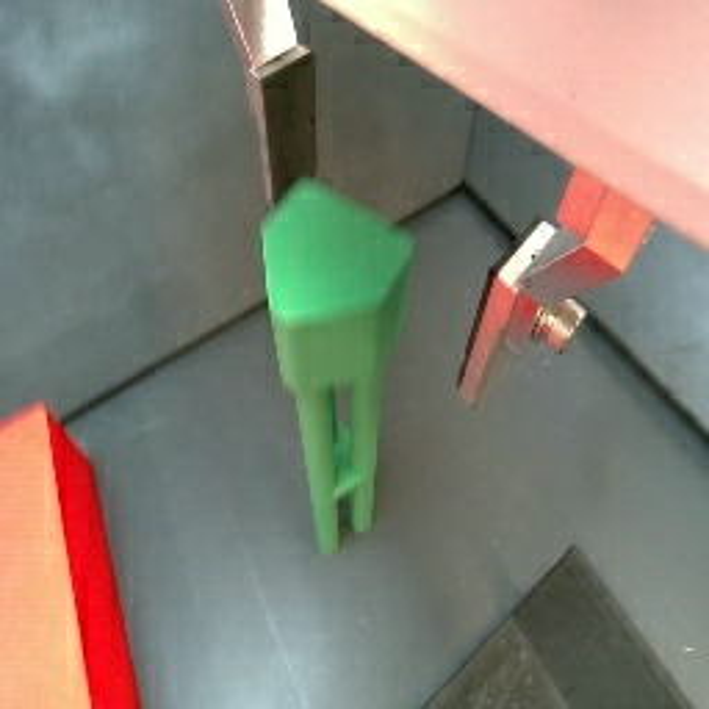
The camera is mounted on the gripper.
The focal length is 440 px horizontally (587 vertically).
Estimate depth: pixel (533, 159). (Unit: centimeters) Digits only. 31.5
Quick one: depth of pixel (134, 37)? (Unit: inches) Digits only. 10.0
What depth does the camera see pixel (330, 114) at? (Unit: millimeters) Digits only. 303
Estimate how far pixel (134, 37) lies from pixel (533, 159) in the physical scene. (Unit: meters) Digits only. 0.272
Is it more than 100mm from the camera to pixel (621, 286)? yes
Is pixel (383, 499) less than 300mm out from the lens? yes
